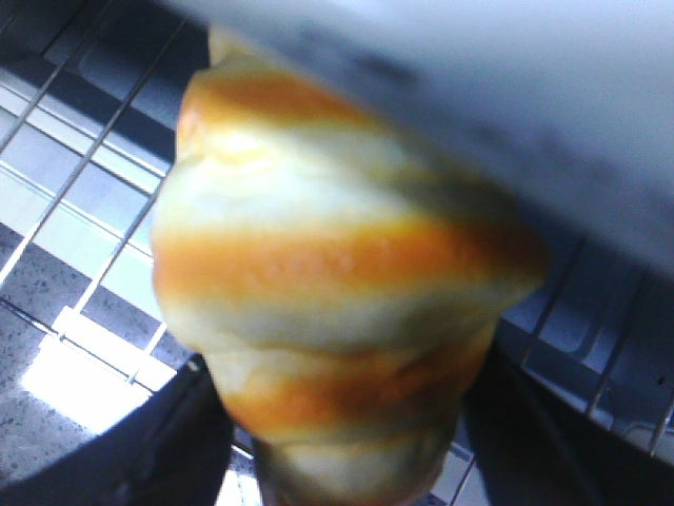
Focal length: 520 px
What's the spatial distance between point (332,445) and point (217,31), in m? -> ~0.069 meters
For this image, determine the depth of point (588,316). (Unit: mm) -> The camera is 193 millimeters from point (588,316).
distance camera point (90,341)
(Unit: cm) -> It's roughly 21.0 centimeters from the lens.
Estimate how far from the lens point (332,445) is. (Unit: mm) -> I'd estimate 87 millimeters.
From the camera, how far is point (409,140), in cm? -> Around 7.4 centimeters.
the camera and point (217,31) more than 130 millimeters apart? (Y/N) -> N.
